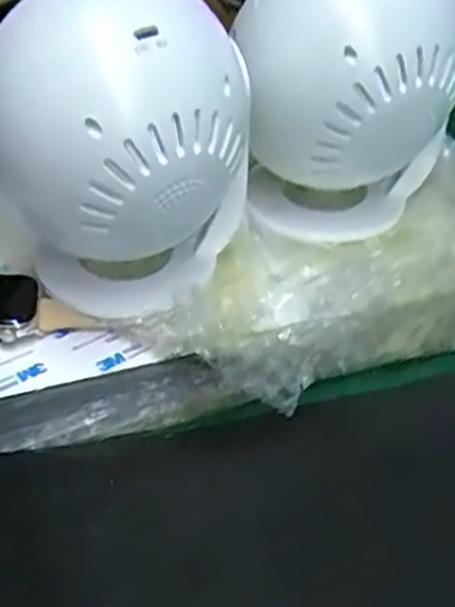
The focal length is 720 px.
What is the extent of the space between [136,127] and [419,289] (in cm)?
16.4

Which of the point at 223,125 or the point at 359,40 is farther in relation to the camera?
the point at 359,40

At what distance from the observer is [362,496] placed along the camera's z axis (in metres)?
0.37

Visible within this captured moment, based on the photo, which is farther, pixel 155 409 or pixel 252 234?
pixel 252 234

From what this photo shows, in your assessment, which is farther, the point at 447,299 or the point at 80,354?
the point at 447,299

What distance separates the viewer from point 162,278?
0.34 meters

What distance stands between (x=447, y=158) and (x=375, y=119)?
0.11 m

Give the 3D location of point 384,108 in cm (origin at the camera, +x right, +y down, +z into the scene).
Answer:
(6.4, -7.9, 32.8)

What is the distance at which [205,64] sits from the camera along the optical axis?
0.28 m

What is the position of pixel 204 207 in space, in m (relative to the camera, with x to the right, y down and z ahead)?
(-0.010, -0.037, 0.305)

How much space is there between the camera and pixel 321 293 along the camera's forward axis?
33.0cm

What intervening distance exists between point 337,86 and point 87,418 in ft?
0.57

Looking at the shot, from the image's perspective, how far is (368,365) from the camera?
1.203 ft

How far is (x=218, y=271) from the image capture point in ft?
1.14

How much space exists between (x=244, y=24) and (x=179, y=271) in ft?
0.37

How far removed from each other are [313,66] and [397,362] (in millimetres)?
147

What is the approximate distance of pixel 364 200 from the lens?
405mm

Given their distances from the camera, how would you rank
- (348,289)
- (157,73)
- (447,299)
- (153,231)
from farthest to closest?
(447,299), (348,289), (153,231), (157,73)

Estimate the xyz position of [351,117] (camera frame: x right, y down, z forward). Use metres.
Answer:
(0.051, -0.076, 0.328)

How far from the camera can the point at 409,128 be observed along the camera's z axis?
0.35 metres

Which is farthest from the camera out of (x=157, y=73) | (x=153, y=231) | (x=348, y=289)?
(x=348, y=289)

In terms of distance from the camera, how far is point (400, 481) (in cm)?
36.6

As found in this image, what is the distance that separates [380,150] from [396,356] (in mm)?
98
